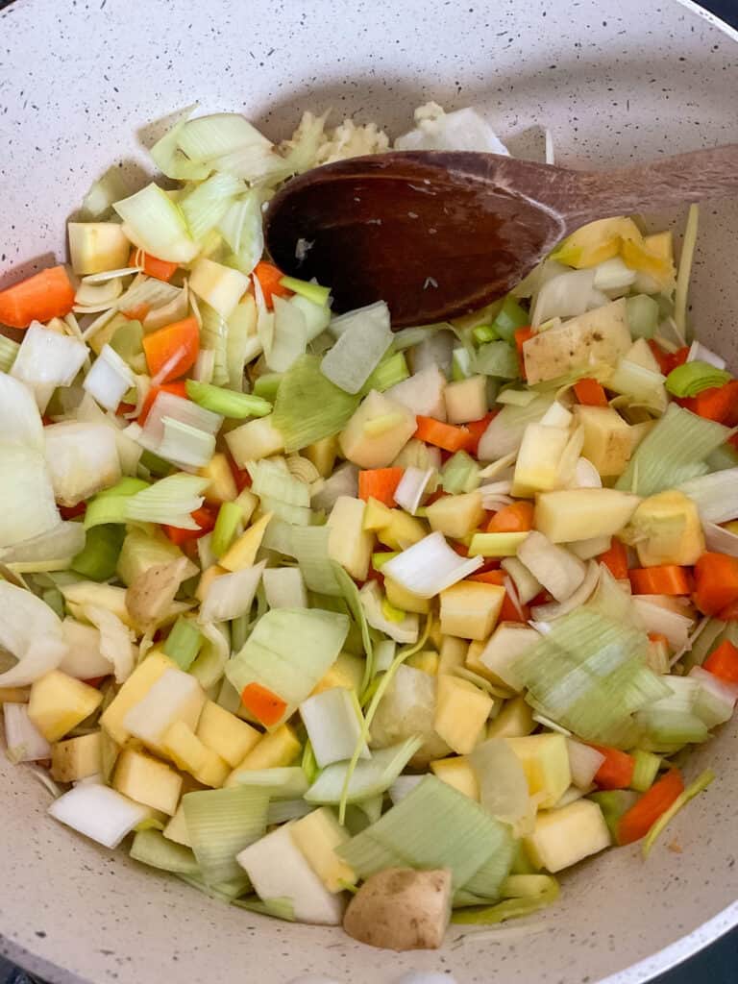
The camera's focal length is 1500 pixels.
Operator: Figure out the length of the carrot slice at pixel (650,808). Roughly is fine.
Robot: It's 0.02 m long.
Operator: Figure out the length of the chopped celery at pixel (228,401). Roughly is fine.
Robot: It's 0.02 m long.
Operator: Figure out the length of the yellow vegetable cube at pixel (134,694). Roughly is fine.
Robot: It's 0.02 m long.
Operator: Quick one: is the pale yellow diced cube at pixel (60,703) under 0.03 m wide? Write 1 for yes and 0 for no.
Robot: 1
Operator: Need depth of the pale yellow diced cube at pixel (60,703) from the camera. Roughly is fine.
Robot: It's 0.31 m away.
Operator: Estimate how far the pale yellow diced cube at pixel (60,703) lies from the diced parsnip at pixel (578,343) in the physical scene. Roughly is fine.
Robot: Roughly 0.14 m.
